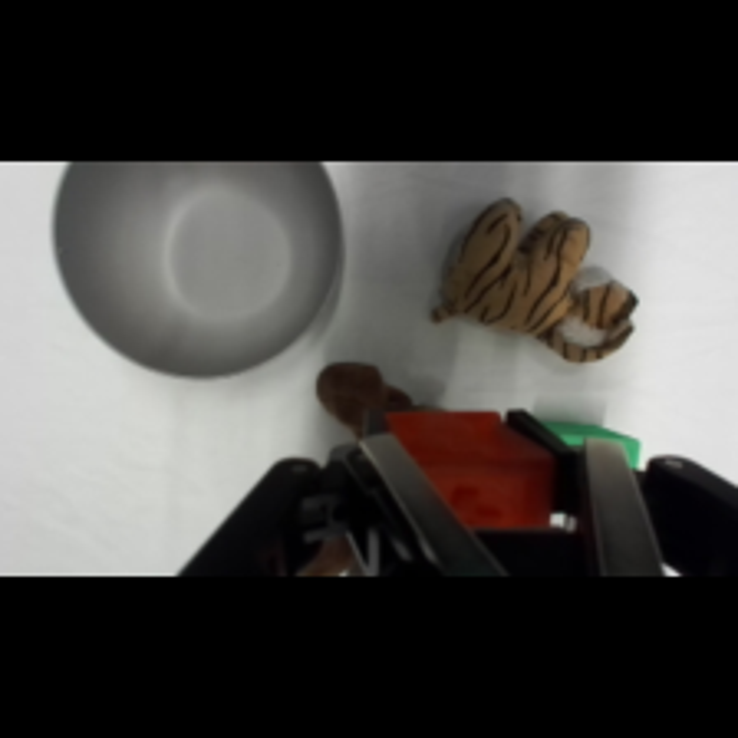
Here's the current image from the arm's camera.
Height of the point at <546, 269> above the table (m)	0.06
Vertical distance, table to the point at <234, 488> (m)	0.00
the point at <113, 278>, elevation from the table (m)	0.03
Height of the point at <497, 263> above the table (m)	0.06
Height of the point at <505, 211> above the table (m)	0.08
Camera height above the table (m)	0.31
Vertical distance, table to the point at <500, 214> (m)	0.08
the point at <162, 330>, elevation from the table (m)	0.03
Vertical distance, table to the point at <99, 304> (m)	0.05
